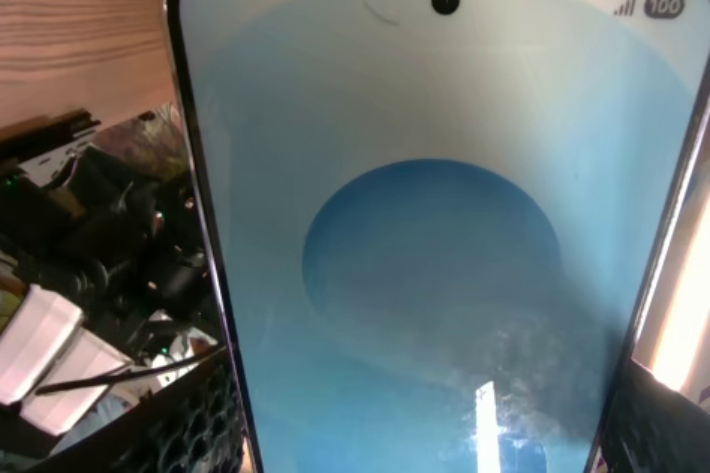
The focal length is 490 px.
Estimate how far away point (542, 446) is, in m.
0.094
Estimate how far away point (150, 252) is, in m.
0.434
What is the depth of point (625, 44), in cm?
6.2
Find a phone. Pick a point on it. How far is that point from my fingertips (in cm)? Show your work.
Where the fingertips would meet: at (421, 376), depth ≈ 9.5 cm
Phone: at (447, 99), depth ≈ 6.6 cm
Forward = object depth − fingertip depth = 6.6 − 9.5 = -2.9 cm
Right of the fingertips ≈ 0.4 cm
Down from the fingertips ≈ -4.8 cm
Straight-line distance = √(forward² + right² + down²) = √((-2.9)² + 0.4² + (-4.8)²) = 5.6 cm
